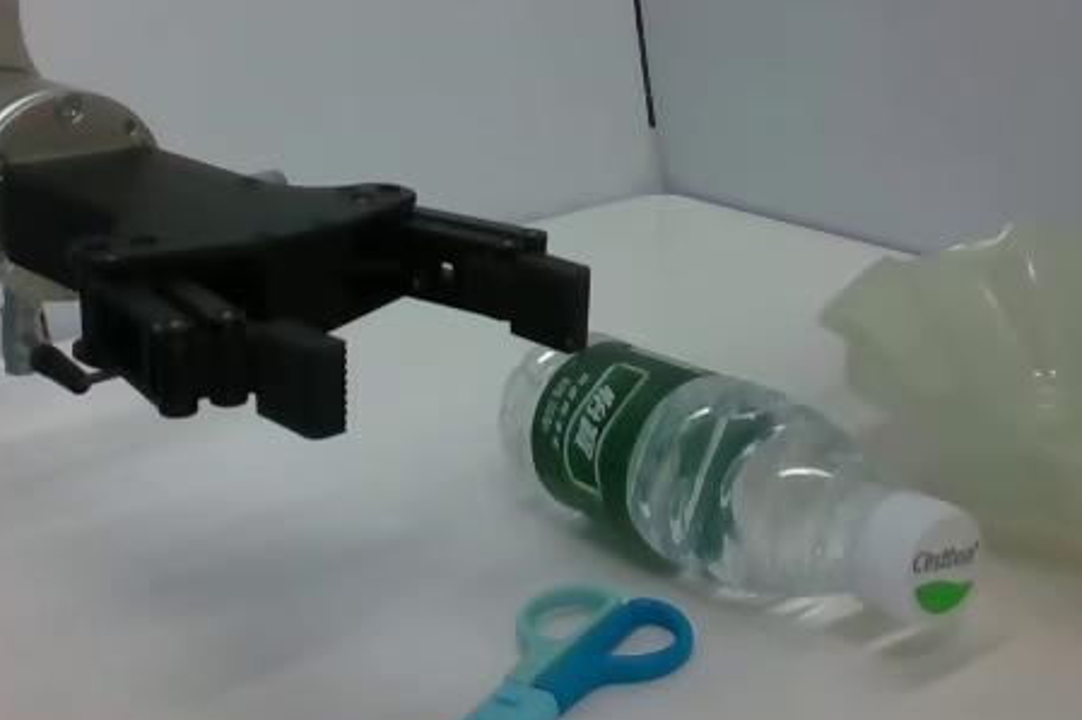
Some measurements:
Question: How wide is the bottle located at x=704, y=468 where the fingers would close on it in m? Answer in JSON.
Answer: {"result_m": 0.058}

